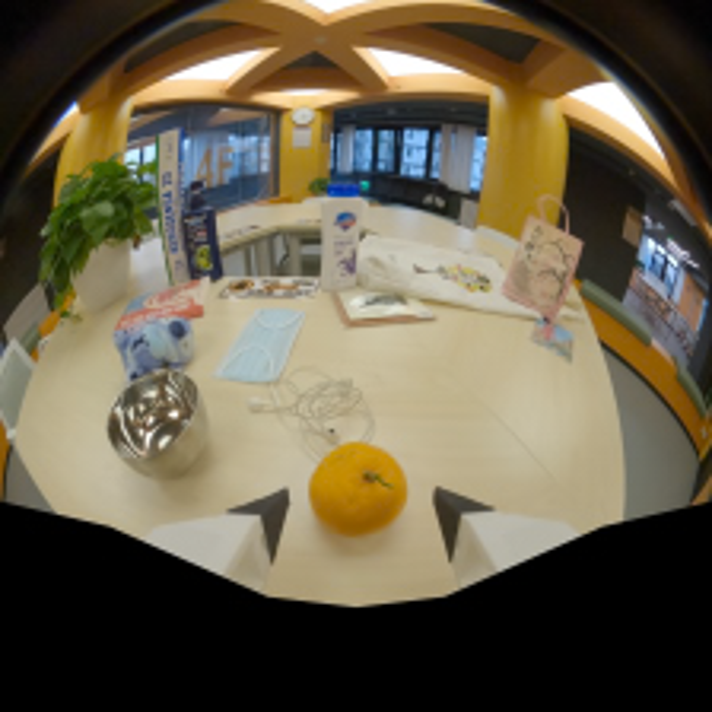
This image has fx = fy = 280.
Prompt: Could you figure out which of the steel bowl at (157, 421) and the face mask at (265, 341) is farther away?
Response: The face mask.

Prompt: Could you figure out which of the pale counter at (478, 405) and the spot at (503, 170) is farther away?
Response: The spot at (503, 170).

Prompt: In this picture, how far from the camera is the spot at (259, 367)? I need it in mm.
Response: 342 mm.

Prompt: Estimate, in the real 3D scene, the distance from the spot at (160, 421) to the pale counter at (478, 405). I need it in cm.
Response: 36.7 cm.

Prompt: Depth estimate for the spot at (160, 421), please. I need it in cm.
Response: 23.9 cm.

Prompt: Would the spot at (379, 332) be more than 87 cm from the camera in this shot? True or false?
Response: False.

